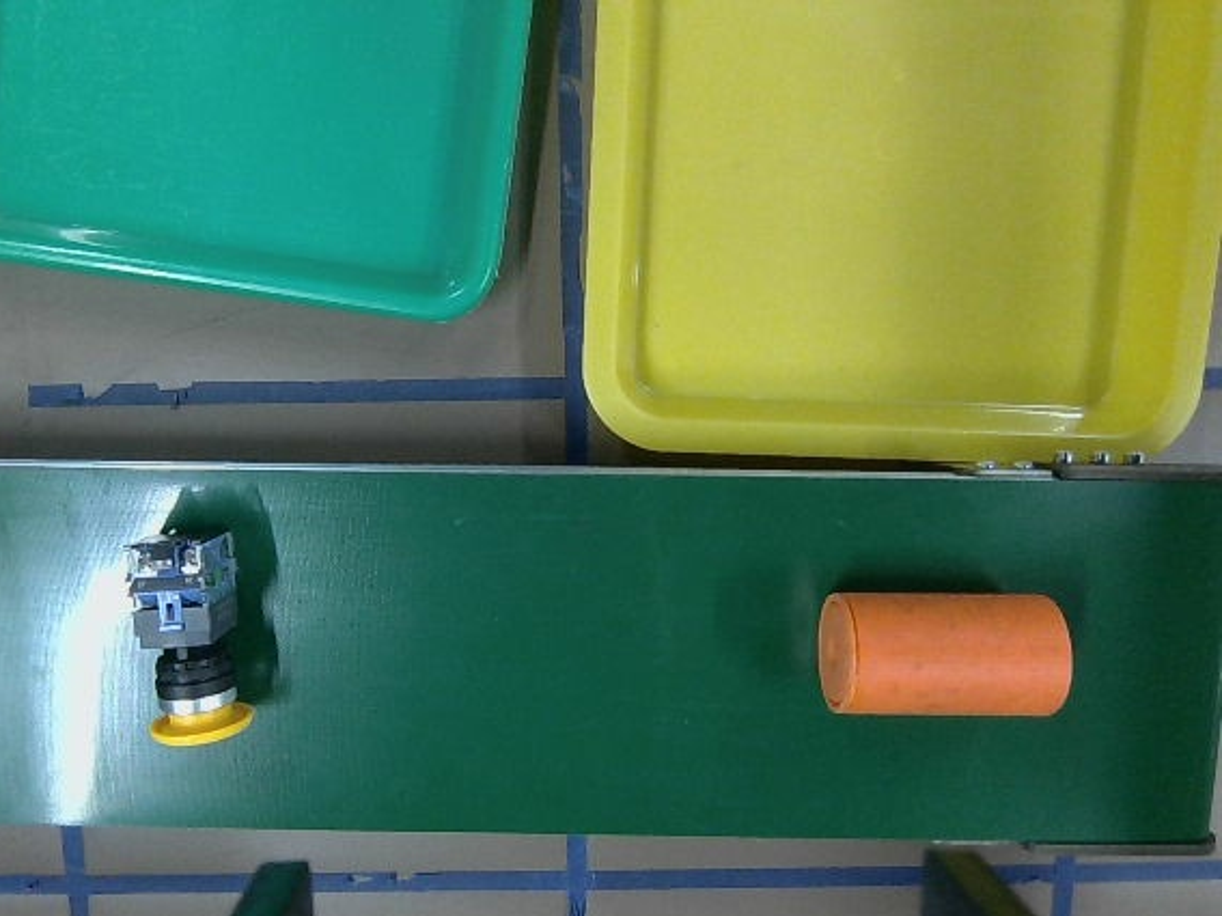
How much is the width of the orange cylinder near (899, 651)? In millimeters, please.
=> Probably around 44 millimeters.
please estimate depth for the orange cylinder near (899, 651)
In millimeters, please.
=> Roughly 367 millimeters from the viewpoint.
